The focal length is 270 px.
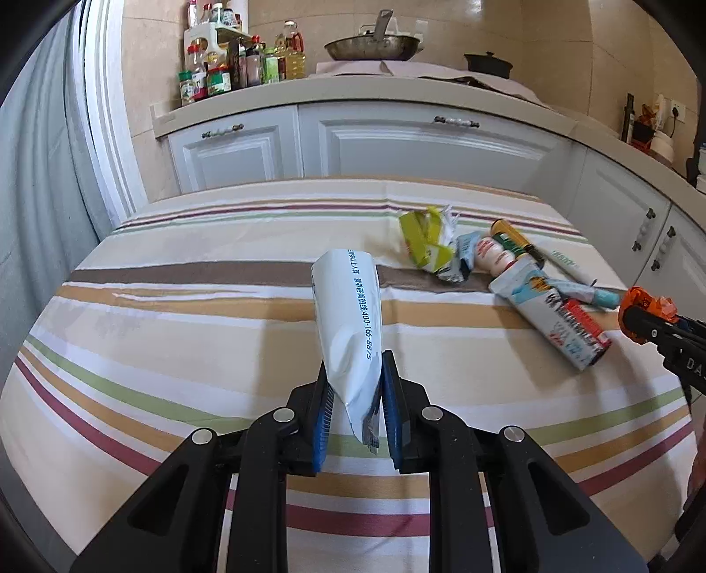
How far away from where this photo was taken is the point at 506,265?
0.634 ft

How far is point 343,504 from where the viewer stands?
0.316ft

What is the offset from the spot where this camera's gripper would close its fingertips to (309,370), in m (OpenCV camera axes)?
(-0.027, 0.009, 0.021)

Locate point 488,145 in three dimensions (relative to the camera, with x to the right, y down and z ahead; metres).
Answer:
(0.355, -0.407, 0.586)

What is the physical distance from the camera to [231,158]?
1.964 ft

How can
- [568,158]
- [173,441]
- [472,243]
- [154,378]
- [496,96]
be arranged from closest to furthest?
[173,441] < [154,378] < [472,243] < [496,96] < [568,158]

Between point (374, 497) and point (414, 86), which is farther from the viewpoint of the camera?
point (414, 86)

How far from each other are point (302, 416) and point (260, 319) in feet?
0.377

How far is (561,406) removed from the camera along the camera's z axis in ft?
0.402

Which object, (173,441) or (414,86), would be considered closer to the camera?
(173,441)

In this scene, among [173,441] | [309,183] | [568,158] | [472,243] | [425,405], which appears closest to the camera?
[425,405]

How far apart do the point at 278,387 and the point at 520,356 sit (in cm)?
15.4

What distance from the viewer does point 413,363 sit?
0.508 ft

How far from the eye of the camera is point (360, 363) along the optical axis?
0.101 meters

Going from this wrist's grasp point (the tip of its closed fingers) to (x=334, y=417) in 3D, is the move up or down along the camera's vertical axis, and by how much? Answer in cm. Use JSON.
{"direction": "down", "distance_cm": 2.8}

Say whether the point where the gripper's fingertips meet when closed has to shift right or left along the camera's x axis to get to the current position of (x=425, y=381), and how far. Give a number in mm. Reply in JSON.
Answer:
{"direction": "right", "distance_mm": 39}

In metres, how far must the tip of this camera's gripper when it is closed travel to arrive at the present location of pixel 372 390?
0.034

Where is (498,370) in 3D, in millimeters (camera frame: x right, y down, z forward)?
(88, 46, 148)

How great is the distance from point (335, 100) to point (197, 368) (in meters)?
0.634

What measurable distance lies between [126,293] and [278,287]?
0.174 metres

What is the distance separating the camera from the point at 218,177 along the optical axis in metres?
0.632

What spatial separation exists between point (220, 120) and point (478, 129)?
665 millimetres

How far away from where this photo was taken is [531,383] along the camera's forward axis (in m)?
0.138

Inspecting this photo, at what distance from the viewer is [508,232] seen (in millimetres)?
240

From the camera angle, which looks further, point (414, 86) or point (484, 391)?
point (414, 86)

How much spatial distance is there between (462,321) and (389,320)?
52 mm

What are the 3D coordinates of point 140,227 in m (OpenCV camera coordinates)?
(-0.347, -0.109, 0.321)
